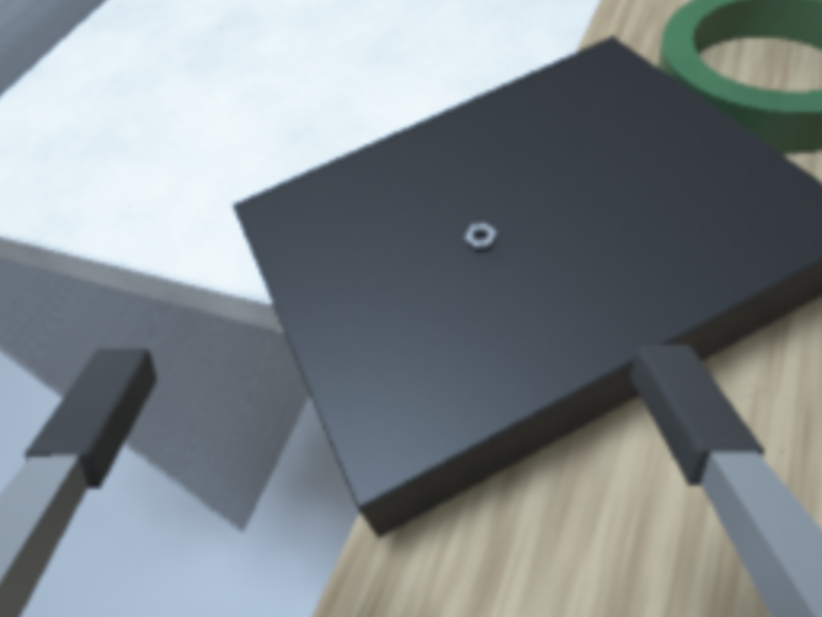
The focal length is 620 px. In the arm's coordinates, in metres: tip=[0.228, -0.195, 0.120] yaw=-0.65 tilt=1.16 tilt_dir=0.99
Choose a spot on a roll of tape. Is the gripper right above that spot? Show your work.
Roll of tape: pixel (801, 23)
Spot straight below the gripper: (448, 523)
Offset right in the picture ≈ 0.195 m
Offset up in the picture ≈ 0.228 m
Picture right, in the arm's axes = (cos(yaw), sin(yaw)) = (cos(-0.65), sin(-0.65)) = (0.796, -0.605)
Picture up, in the arm's axes = (-sin(yaw), cos(yaw)) = (0.605, 0.796)
Move = offset right · picture right + offset up · picture up = 0.195 · (0.796, -0.605) + 0.228 · (0.605, 0.796) = (0.293, 0.064) m
Target = tip + move = (0.228, -0.195) + (0.293, 0.064) = (0.521, -0.131) m
Length of the move = √(0.293² + 0.064²) = 0.300 m
Lined up (within 0.02 m)? 0.300 ≥ 0.02, so no
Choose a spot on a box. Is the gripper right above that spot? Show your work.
Box: pixel (561, 279)
Spot straight below the gripper: (448, 523)
Offset right in the picture ≈ 0.047 m
Offset up in the picture ≈ 0.069 m
Picture right, in the arm's axes = (cos(yaw), sin(yaw)) = (cos(-0.65), sin(-0.65)) = (0.796, -0.605)
Picture up, in the arm's axes = (-sin(yaw), cos(yaw)) = (0.605, 0.796)
Move = offset right · picture right + offset up · picture up = 0.047 · (0.796, -0.605) + 0.069 · (0.605, 0.796) = (0.079, 0.026) m
Target = tip + move = (0.228, -0.195) + (0.079, 0.026) = (0.307, -0.169) m
Length of the move = √(0.079² + 0.026²) = 0.083 m
Lined up (within 0.02 m)? 0.083 ≥ 0.02, so no
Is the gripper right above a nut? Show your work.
Nut: pixel (481, 231)
Spot straight below the gripper: (448, 523)
Offset right in the picture ≈ 0.021 m
Offset up in the picture ≈ 0.093 m
Picture right, in the arm's axes = (cos(yaw), sin(yaw)) = (cos(-0.65), sin(-0.65)) = (0.796, -0.605)
Picture up, in the arm's axes = (-sin(yaw), cos(yaw)) = (0.605, 0.796)
Move = offset right · picture right + offset up · picture up = 0.021 · (0.796, -0.605) + 0.093 · (0.605, 0.796) = (0.073, 0.061) m
Target = tip + move = (0.228, -0.195) + (0.073, 0.061) = (0.301, -0.134) m
Length of the move = √(0.073² + 0.061²) = 0.095 m
Lined up (within 0.02 m)? 0.095 ≥ 0.02, so no
